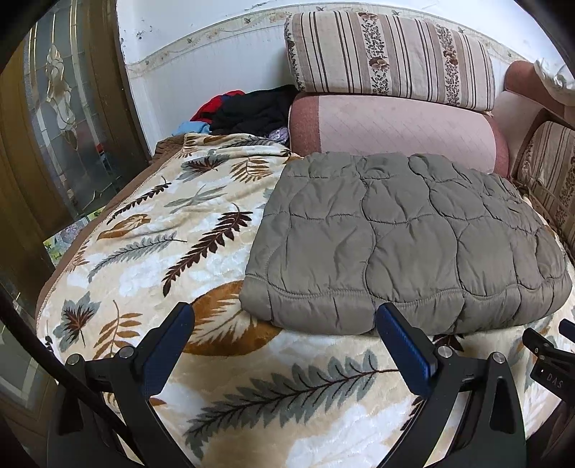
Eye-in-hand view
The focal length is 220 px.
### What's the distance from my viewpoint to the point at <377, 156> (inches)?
The point at <377, 156> sits about 13.3in away.

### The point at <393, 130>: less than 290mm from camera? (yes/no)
No

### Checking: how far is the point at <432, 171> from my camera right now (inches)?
Estimated at 11.4in.

